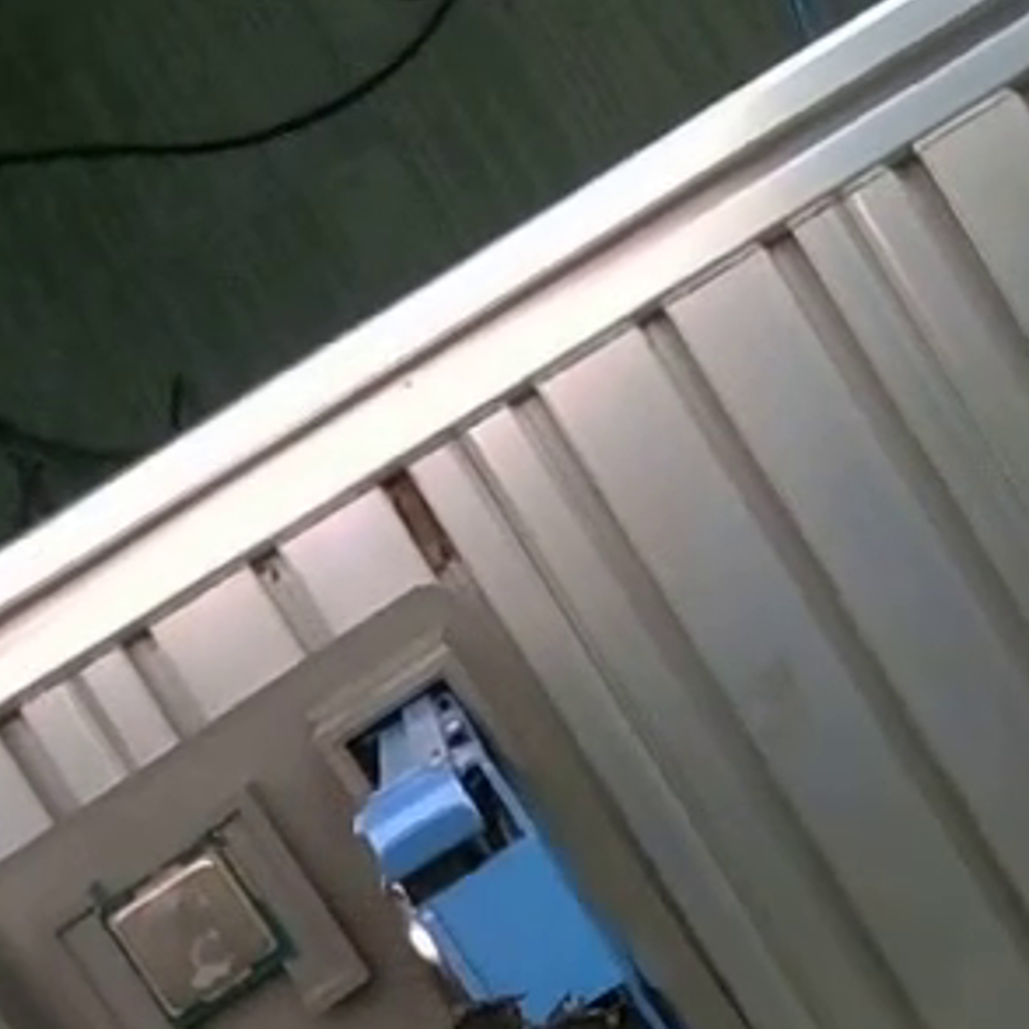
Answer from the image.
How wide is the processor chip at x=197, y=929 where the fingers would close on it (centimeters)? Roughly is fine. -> 3
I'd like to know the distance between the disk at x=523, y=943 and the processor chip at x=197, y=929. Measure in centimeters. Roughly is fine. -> 16
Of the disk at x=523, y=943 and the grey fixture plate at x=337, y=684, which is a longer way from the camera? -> grey fixture plate
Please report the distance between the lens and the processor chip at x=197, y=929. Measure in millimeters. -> 344
